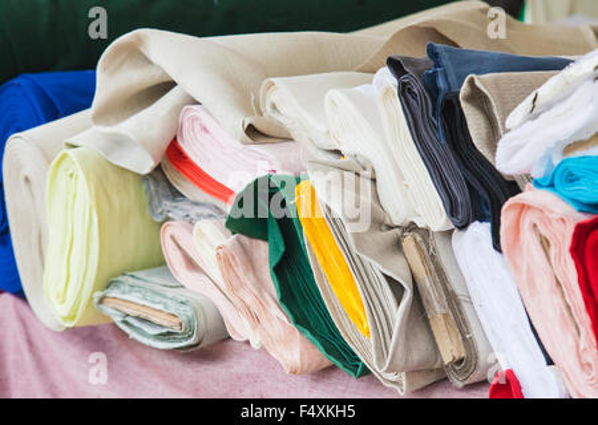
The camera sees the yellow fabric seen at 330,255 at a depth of 1.31 meters.
